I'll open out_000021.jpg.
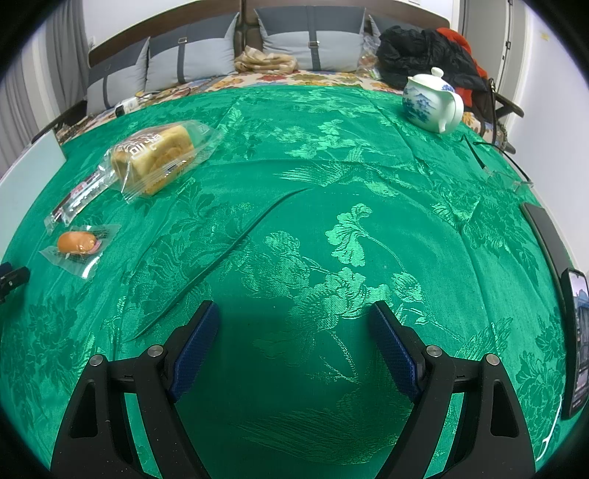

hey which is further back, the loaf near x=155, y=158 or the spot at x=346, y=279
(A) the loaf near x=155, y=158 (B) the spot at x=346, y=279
(A)
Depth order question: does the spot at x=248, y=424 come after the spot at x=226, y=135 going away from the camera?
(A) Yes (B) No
(B)
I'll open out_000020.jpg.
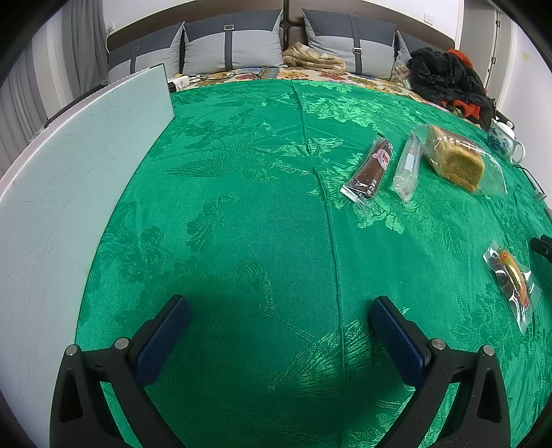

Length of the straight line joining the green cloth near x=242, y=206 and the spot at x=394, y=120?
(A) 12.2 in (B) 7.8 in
(A)
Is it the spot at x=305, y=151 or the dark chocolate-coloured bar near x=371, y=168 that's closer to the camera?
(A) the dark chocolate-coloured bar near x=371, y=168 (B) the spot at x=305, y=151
(A)
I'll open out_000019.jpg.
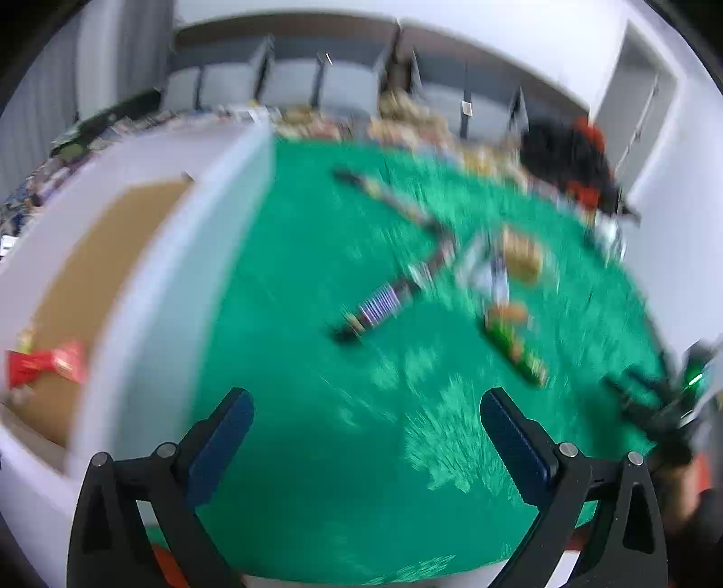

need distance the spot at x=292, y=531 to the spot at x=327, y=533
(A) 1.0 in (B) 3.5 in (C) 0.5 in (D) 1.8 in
(A)
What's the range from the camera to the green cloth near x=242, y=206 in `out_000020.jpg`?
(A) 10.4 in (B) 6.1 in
(B)
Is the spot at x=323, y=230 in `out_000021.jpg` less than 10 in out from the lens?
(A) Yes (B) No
(A)
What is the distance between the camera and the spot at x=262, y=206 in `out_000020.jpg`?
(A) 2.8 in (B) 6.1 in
(B)
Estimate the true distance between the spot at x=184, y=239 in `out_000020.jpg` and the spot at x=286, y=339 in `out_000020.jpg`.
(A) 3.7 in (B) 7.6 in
(A)
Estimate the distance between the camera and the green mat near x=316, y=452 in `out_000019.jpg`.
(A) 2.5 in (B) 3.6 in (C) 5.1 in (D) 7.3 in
(D)
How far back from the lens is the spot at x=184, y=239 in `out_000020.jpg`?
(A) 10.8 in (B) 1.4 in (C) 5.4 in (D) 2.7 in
(C)
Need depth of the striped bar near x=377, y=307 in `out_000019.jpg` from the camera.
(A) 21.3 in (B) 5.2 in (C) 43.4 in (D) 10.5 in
(D)
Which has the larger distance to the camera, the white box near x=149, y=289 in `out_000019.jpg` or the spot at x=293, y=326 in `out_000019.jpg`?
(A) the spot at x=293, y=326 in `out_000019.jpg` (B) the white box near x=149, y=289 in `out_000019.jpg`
(A)
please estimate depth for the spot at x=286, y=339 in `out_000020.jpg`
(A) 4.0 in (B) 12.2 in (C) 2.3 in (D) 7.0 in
(A)
